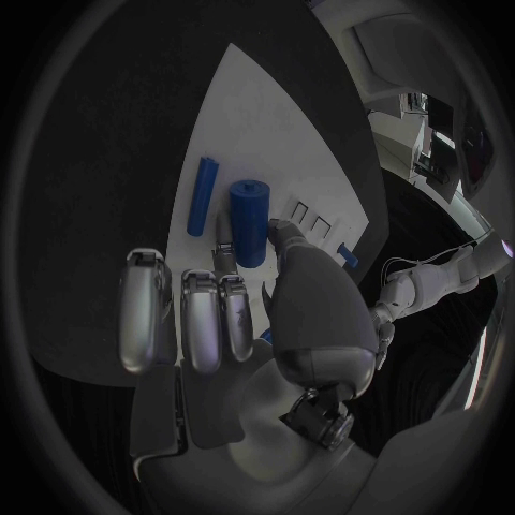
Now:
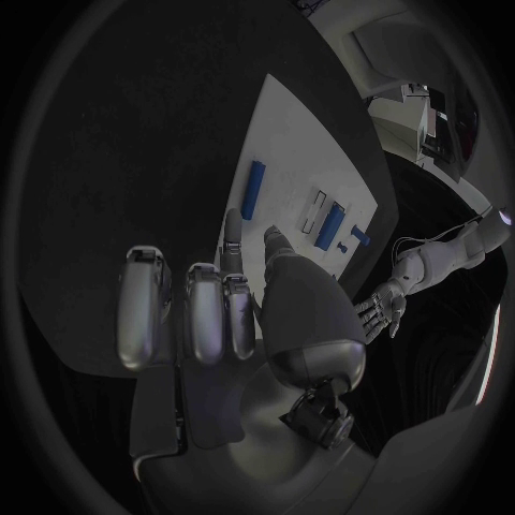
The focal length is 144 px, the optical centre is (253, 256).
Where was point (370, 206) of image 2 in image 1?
[361, 222]
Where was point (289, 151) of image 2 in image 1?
[258, 147]
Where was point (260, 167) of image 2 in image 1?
[211, 167]
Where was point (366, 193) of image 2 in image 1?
[356, 208]
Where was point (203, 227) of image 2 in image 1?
[145, 240]
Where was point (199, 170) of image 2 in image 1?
[135, 169]
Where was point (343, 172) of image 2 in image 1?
[332, 180]
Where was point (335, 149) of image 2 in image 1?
[322, 151]
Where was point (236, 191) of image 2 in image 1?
[183, 197]
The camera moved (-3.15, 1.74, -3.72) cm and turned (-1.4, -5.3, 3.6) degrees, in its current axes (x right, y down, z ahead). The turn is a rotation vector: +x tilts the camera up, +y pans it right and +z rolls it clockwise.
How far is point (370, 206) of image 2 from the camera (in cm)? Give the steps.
Match in image 1: (361, 222)
Lens distortion: too large to triangulate
Depth ≈ 28.4 cm
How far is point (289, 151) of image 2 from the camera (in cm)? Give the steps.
Match in image 1: (258, 147)
Lens distortion: too large to triangulate
Depth ≈ 14.6 cm
